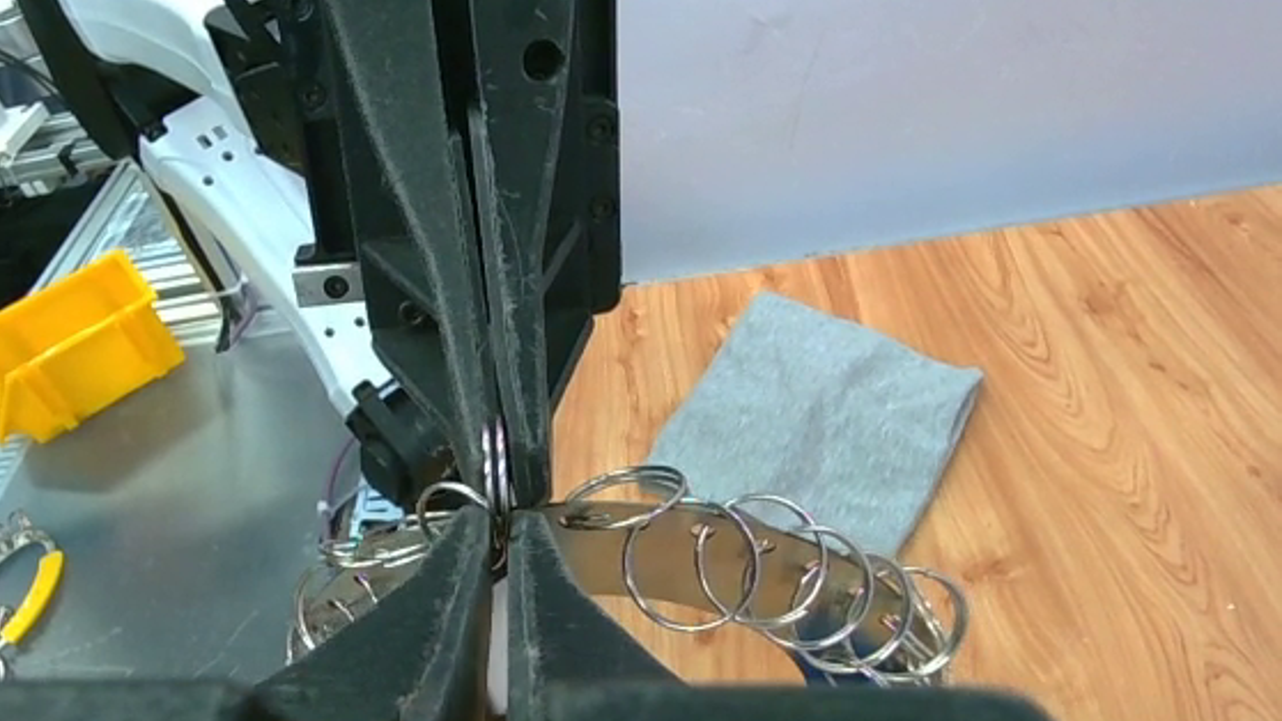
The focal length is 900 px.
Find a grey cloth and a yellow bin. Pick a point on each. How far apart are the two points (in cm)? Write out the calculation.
Grey cloth: at (825, 409), depth ≈ 60.0 cm
Yellow bin: at (79, 338), depth ≈ 76.3 cm
Offset across the image ≈ 59.1 cm
Depth offset = 76.3 − 60.0 = 16.3 cm
Straight-line distance = √(offset across the image² + depth offset²) = √(59.1² + 16.3²) = 61.3 cm
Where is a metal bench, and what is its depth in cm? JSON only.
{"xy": [159, 490], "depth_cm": 72.8}
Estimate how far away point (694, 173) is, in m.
0.780
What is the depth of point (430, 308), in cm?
17.8
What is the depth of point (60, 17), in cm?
45.0
